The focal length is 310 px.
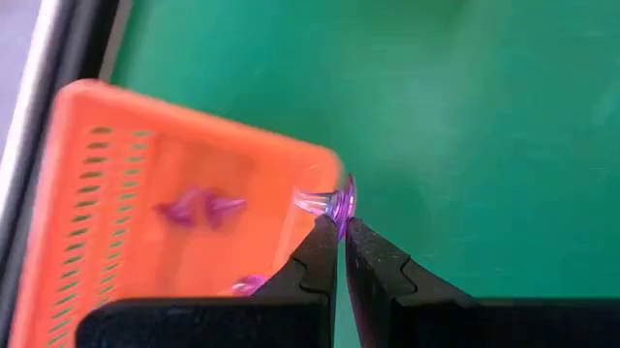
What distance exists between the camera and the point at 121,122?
14.5 cm

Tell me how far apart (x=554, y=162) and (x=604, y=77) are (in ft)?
0.171

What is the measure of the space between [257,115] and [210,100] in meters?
0.028

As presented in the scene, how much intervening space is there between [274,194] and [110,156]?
0.275ft

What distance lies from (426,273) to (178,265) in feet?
0.529

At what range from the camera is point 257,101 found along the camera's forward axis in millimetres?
178

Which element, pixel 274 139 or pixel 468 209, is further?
pixel 468 209

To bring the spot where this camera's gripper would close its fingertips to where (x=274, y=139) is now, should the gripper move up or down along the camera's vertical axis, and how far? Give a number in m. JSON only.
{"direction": "up", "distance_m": 0.034}

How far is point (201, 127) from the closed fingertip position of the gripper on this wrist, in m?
0.068

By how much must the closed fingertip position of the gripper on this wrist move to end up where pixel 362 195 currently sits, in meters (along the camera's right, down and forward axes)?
(0.019, -0.008, 0.072)

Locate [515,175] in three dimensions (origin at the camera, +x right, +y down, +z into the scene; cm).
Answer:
(11.6, -0.1, 17.8)

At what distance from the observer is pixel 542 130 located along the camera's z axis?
175 millimetres

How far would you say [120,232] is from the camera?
172 millimetres

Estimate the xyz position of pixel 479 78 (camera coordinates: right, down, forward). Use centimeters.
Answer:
(9.2, -5.5, 17.3)

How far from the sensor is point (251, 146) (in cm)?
12.5

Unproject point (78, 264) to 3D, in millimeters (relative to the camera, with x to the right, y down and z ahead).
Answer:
(-114, 43, 151)

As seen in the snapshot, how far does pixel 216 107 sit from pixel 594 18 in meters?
0.212

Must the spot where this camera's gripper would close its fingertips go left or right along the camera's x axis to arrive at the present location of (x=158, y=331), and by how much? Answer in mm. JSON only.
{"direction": "left", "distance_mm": 28}

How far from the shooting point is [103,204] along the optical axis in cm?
15.5

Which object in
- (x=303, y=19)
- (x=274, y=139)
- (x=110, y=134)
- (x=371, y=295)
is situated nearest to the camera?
(x=371, y=295)

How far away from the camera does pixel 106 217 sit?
0.159 metres

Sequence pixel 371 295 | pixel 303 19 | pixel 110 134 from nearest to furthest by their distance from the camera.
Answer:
pixel 371 295 → pixel 110 134 → pixel 303 19

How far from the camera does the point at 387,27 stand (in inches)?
6.74

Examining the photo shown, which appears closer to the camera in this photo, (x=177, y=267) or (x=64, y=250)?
(x=64, y=250)

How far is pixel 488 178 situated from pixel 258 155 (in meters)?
0.132

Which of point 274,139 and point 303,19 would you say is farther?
point 303,19

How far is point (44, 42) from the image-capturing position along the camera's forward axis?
16.7cm
